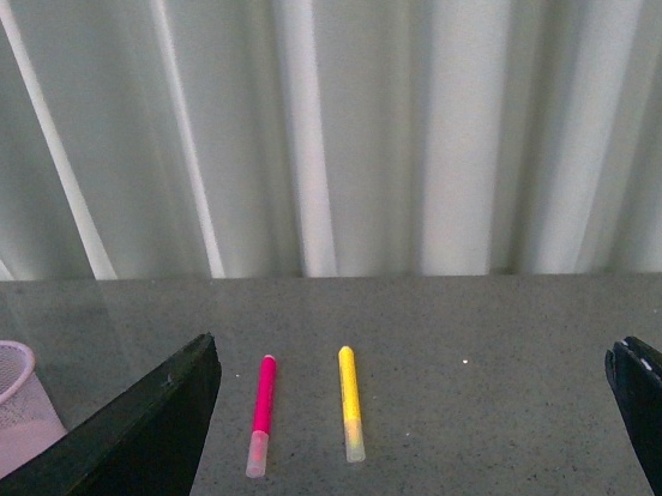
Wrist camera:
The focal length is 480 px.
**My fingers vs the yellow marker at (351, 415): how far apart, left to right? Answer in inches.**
0.9 inches left.

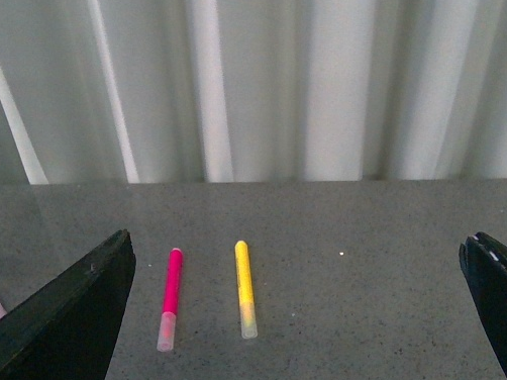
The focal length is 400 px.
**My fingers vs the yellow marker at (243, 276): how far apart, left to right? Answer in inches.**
1.0 inches left.

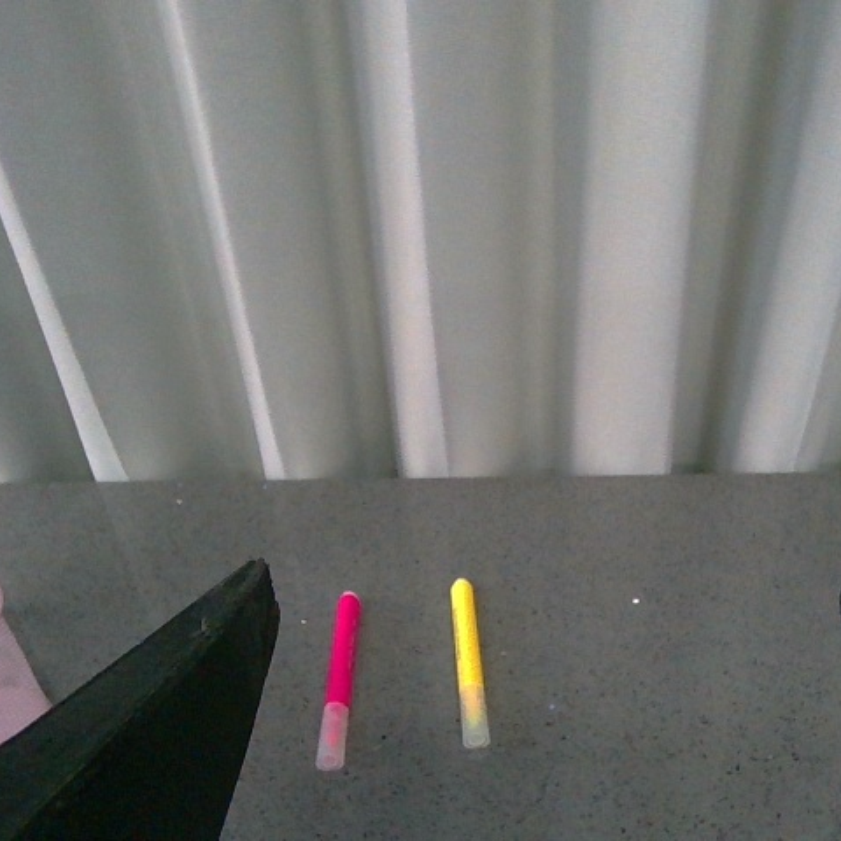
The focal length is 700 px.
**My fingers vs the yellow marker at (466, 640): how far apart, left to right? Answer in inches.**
1.0 inches left.

